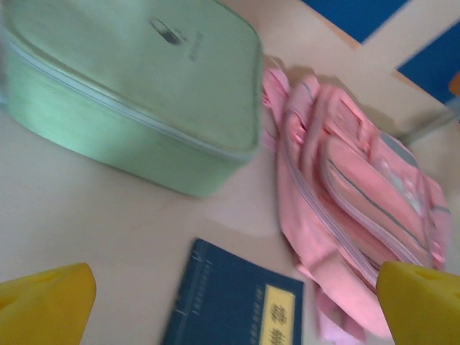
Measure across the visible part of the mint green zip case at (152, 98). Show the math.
True size ≈ 23.2 cm
Edges: (5, 98), (261, 98)
Size in pixels = 261 - 5 = 256 px
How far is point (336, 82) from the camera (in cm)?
62.8
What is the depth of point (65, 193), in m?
0.237
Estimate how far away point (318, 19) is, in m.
0.496
